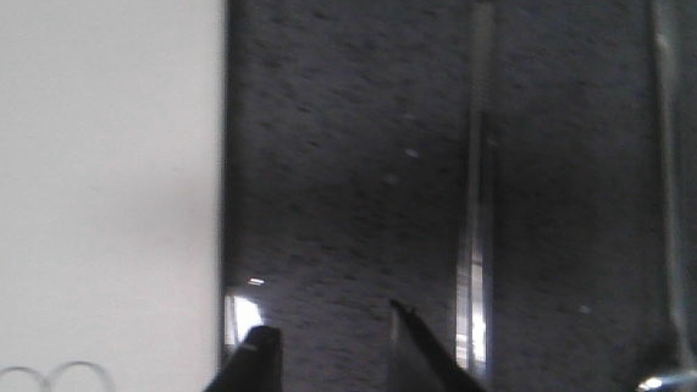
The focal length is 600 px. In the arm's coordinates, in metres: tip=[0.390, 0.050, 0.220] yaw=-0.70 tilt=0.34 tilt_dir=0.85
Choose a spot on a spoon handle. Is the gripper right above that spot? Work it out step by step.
Spoon handle: pixel (663, 3)
Spot straight below the gripper: (337, 283)
Error right in the image ~ 0.123 m
Error up in the image ~ 0.101 m
Image right, in the arm's axes = (cos(yaw), sin(yaw)) = (cos(-0.70), sin(-0.70)) = (0.765, -0.644)
Image up, in the arm's axes = (-sin(yaw), cos(yaw)) = (0.644, 0.765)
Move = error right * image right + error up * image up = 0.123 * (0.765, -0.644) + 0.101 * (0.644, 0.765) = (0.159, -0.002) m
Target = tip + move = (0.390, 0.050) + (0.159, -0.002) = (0.549, 0.048) m
Length of the move = sqrt(0.159**2 + (-0.002)**2) = 0.159 m
Lined up (within 0.02 m)? 0.159 >= 0.02, so no
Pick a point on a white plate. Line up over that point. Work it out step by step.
White plate: pixel (82, 33)
Spot straight below the gripper: (337, 283)
Error right in the image ~ -0.087 m
Error up in the image ~ 0.091 m
Image right, in the arm's axes = (cos(yaw), sin(yaw)) = (cos(-0.70), sin(-0.70)) = (0.765, -0.644)
Image up, in the arm's axes = (-sin(yaw), cos(yaw)) = (0.644, 0.765)
Move = error right * image right + error up * image up = -0.087 * (0.765, -0.644) + 0.091 * (0.644, 0.765) = (-0.008, 0.126) m
Target = tip + move = (0.390, 0.050) + (-0.008, 0.126) = (0.382, 0.176) m
Length of the move = sqrt((-0.008)**2 + 0.126**2) = 0.126 m
Lined up already (within 0.02 m)? 0.126 >= 0.02, so no
